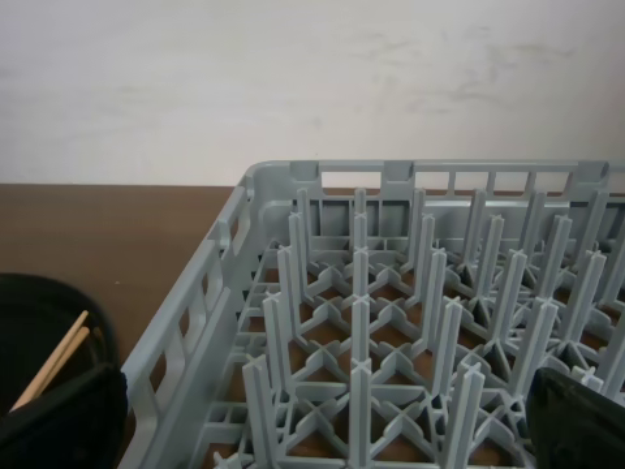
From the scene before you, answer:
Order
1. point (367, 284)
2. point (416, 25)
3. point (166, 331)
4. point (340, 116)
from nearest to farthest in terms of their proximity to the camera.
point (166, 331) < point (367, 284) < point (416, 25) < point (340, 116)

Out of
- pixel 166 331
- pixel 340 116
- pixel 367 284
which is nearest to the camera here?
pixel 166 331

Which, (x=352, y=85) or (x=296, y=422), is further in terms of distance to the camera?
(x=352, y=85)

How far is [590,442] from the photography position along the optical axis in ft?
0.235

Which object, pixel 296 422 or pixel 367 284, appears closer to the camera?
pixel 296 422

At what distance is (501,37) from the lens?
1.697 ft

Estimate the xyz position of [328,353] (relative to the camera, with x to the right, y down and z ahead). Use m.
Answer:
(0.012, 0.087, 0.307)

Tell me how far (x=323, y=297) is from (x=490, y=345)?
14.7 cm

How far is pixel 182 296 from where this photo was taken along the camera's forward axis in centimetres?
24.8

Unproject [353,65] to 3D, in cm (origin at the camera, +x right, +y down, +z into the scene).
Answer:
(5.4, -22.1, 55.2)

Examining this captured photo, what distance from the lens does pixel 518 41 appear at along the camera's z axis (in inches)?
20.38

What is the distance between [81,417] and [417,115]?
56.4 centimetres

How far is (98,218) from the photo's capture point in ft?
1.883

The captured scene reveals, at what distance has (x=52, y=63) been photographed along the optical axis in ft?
1.956

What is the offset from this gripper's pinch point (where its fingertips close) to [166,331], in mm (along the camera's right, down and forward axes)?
(-79, 16, 129)

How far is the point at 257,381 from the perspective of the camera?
21.1 centimetres

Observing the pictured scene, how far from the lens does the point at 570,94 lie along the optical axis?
1.774 feet

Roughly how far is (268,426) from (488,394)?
148 millimetres

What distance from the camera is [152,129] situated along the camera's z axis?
62.6 cm

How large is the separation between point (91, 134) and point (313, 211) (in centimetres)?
40.2

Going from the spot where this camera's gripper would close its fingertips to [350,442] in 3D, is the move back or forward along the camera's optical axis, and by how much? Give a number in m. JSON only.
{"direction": "forward", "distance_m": 0.138}

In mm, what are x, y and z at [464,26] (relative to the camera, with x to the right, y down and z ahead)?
(189, -258, 516)

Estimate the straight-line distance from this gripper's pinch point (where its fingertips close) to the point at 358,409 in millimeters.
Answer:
141

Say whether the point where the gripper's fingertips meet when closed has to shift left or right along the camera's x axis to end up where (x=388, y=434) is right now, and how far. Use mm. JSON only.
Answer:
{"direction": "right", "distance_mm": 44}

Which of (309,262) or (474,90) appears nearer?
(309,262)

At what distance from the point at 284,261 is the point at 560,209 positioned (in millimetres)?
295

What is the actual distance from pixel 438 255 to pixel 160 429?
204mm
